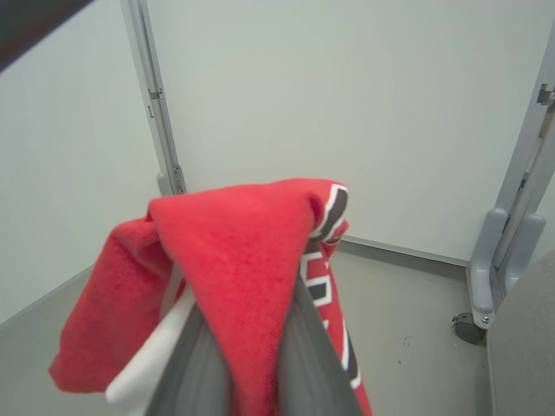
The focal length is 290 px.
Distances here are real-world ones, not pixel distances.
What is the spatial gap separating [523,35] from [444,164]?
27.2 cm

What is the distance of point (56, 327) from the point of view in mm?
653

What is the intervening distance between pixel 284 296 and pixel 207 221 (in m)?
0.029

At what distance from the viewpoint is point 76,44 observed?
61.3cm

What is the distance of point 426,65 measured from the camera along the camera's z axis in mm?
624

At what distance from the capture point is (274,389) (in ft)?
0.202

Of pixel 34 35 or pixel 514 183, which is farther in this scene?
pixel 514 183

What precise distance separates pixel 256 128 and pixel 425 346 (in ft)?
2.256

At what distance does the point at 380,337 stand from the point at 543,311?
0.337 meters

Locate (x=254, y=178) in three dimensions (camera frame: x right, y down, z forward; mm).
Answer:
(-76, -96, 920)

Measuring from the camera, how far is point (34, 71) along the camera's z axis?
1.796ft

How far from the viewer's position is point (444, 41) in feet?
1.951

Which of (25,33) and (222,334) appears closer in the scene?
(222,334)

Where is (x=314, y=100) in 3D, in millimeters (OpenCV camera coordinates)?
(94, -276, 744)

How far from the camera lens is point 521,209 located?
674mm

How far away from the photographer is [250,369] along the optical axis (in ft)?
0.199

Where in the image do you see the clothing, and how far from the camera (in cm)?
(244, 253), 7.3 cm

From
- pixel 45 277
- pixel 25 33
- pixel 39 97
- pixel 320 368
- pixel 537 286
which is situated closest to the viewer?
pixel 320 368
